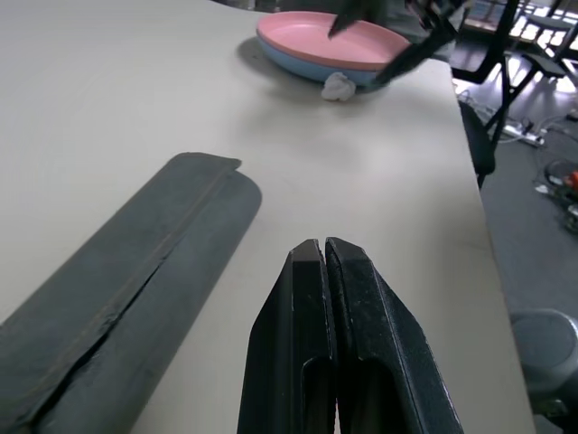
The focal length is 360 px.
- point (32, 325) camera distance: 12.2 cm
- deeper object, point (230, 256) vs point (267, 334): point (230, 256)
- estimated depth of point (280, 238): 21.9 cm
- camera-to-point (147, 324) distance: 13.5 cm
